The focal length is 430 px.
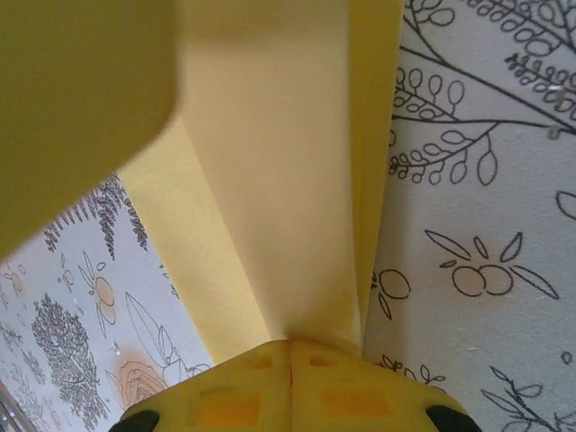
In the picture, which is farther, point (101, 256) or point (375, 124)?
point (101, 256)

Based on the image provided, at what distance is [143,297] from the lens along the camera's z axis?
128mm

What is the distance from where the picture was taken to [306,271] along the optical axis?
84 mm

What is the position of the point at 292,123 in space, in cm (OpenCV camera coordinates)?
(0.1, -1.7, 7.6)

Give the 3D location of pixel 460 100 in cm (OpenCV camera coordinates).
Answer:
(2.5, -1.7, 6.0)

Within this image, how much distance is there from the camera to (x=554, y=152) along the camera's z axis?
0.055 meters

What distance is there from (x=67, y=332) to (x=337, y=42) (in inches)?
6.42

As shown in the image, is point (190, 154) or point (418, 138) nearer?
point (418, 138)

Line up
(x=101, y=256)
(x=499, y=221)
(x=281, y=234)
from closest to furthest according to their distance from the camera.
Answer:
(x=499, y=221), (x=281, y=234), (x=101, y=256)

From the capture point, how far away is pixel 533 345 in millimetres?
64

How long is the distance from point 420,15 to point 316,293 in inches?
2.06

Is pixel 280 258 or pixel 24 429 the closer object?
pixel 280 258

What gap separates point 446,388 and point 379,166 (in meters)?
0.040

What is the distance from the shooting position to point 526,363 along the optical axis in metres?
0.065

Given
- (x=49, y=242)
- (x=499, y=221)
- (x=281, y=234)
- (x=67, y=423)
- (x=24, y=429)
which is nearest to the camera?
(x=499, y=221)

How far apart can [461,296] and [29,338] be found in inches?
8.22

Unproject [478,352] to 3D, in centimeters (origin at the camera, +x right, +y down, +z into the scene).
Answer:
(3.1, 2.2, 6.9)

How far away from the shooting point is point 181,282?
0.110 metres

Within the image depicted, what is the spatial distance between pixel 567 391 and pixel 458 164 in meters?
0.037

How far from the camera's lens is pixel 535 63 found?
53 mm

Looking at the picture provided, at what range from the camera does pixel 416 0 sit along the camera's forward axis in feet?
0.195

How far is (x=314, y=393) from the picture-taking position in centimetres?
6.9

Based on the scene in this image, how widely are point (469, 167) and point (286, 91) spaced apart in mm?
33
